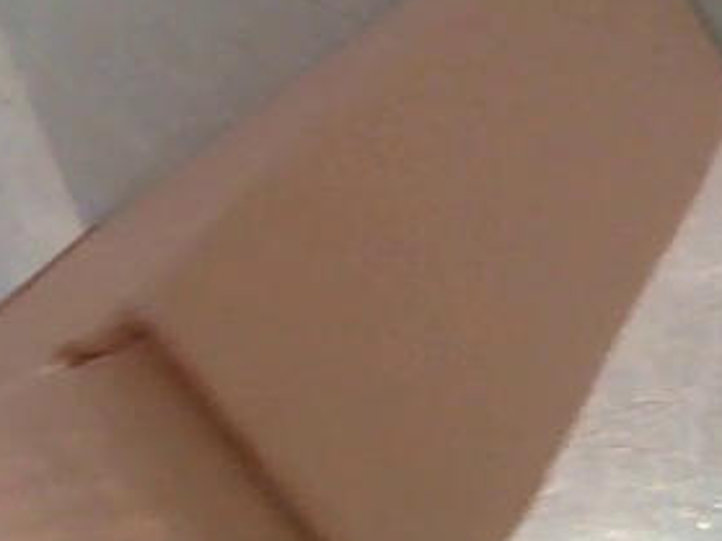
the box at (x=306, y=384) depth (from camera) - 0.082 m.
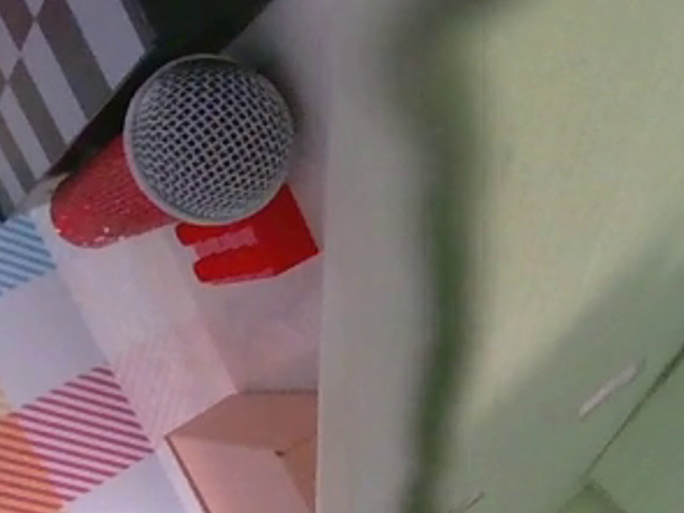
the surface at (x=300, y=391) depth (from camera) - 0.393 m.
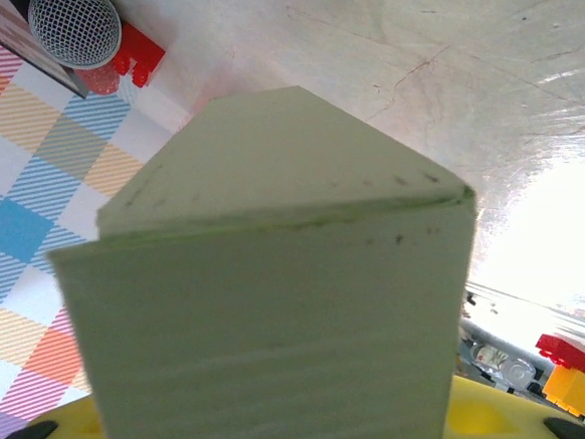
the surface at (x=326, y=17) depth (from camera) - 0.147 m.
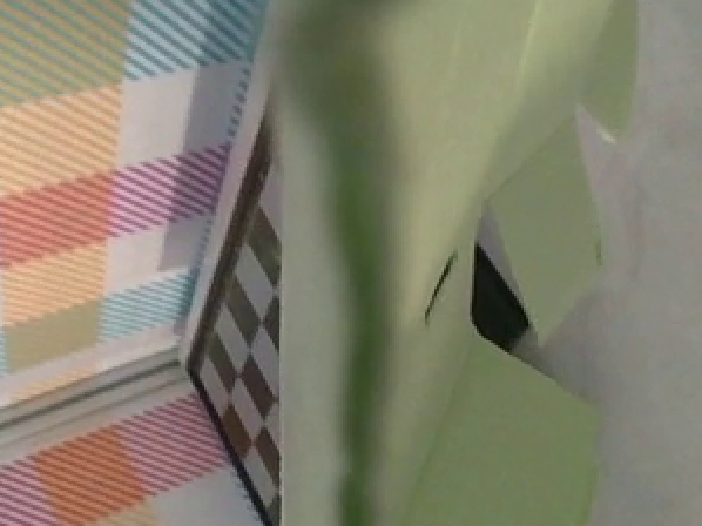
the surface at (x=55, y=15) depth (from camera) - 0.506 m.
